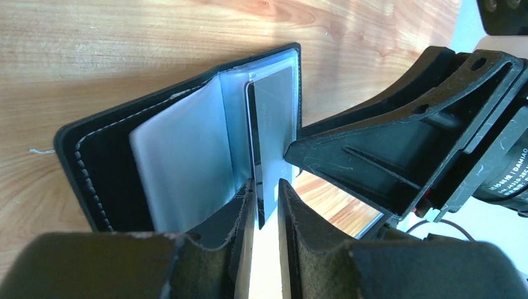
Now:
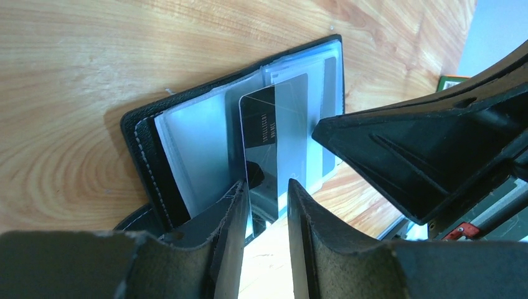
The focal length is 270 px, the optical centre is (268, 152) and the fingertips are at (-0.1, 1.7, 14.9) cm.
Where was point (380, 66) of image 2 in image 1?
[342, 61]
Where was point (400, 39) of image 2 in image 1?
[368, 25]
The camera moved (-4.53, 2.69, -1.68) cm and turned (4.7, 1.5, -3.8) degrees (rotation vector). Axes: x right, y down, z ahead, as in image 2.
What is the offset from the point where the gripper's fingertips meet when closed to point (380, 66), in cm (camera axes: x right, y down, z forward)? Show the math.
Match in image 1: (342, 61)
Lens distortion: small
With the camera's turn undone = (342, 61) rotated by (-4.7, -1.5, 3.8) degrees = (338, 90)
Disparity in x = 338 - 380 = -42 px
Pixels from centre = 338 - 268 = 70 px
Depth = (focal length * move right - pixels from centre * move ahead) / disparity = (270 * (-4.53) - 70 * (-1.68)) / (-42) = (-1223.1 - (-117.6)) / (-42) = -1105.5 / (-42) = 26.3 cm
Right of the camera = (x - centre x) * depth / focal length = (380 - 268) * 26.3 / 270 = 10.9 cm
Down from the camera = (y - centre y) * depth / focal length = (66 - 152) * 26.3 / 270 = -8.4 cm
Offset = (right, down, depth) - fingertips = (10.9, -8.4, 26.3) - (-0.1, 1.7, 14.9) = (11.0, -10.1, 11.4) cm
Would the fingertips close on that exact spot? no
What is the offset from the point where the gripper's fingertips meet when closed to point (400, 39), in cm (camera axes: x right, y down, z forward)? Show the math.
Match in image 1: (368, 25)
Lens distortion: small
With the camera's turn undone = (368, 25) rotated by (-4.7, -1.5, 3.8) degrees = (364, 58)
Disparity in x = 364 - 400 = -36 px
Pixels from centre = 364 - 268 = 96 px
Depth = (focal length * move right - pixels from centre * move ahead) / disparity = (270 * (-4.53) - 96 * (-1.68)) / (-36) = (-1223.1 - (-161.28)) / (-36) = -1061.82 / (-36) = 29.5 cm
Right of the camera: about 14.5 cm
Down from the camera: about -12.4 cm
Offset = (right, down, depth) - fingertips = (14.5, -12.4, 29.5) - (-0.1, 1.7, 14.9) = (14.6, -14.1, 14.6) cm
Would the fingertips close on that exact spot? no
